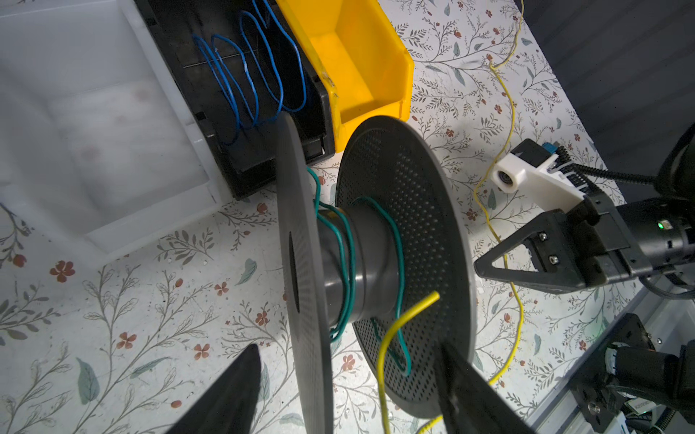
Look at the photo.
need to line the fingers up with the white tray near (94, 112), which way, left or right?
Left
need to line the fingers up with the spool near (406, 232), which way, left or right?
Right
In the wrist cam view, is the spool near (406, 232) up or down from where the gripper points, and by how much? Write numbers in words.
Fourteen millimetres up
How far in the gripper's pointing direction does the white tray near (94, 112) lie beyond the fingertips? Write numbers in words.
Two hundred six millimetres
